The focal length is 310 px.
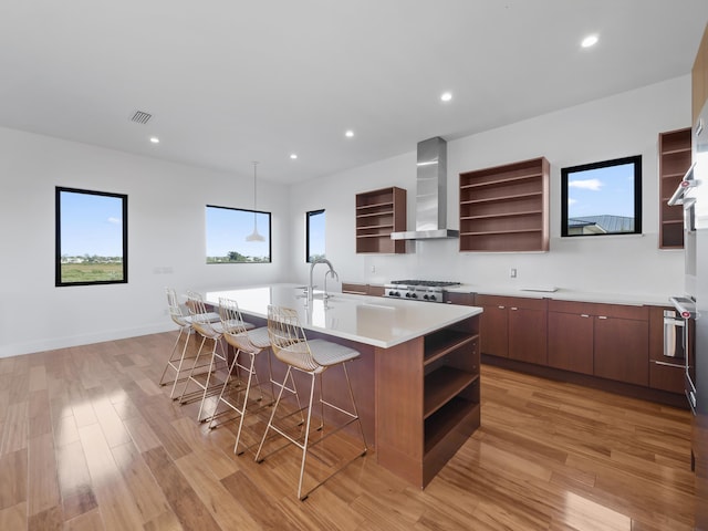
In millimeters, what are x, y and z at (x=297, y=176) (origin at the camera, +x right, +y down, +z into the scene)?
(-1207, -1887, 6594)

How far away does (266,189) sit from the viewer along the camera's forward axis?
695cm

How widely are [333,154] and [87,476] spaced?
476 centimetres

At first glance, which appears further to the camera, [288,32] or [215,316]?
[215,316]

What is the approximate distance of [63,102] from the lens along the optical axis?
343 cm

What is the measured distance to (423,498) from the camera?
5.58 ft

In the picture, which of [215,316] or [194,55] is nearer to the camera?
[194,55]

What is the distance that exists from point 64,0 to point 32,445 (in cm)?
308

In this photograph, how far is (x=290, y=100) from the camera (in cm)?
344

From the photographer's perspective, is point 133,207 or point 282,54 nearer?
point 282,54

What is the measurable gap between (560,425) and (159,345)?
5.00m

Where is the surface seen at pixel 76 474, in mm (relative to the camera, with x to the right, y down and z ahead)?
(-1698, 1277, 1906)

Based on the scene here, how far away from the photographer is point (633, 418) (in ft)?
8.34

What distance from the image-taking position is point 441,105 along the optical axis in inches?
141

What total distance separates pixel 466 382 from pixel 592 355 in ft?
5.79

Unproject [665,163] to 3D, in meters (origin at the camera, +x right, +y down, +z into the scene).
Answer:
(2.97, -0.98, 2.97)

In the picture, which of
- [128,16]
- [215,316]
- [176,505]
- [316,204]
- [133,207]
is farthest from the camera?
[316,204]

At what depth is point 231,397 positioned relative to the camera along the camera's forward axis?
2930 millimetres

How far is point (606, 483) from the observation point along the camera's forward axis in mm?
1820

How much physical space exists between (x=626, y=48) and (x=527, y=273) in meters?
2.35

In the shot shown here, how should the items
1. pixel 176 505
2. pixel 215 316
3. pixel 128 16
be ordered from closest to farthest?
1. pixel 176 505
2. pixel 128 16
3. pixel 215 316

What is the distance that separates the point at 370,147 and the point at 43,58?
3.69 metres

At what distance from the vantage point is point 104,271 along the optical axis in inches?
195
